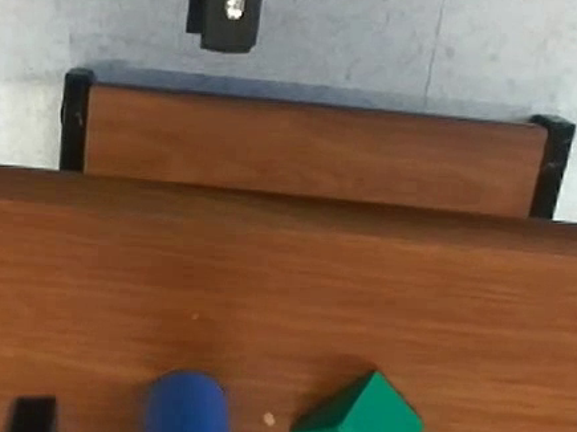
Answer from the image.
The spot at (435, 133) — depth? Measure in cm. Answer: 99 cm.
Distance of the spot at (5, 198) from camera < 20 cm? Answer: No.
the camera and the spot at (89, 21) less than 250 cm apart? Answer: Yes.
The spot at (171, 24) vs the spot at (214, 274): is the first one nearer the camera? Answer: No.
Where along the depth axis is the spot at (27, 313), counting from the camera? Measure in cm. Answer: 33 cm.
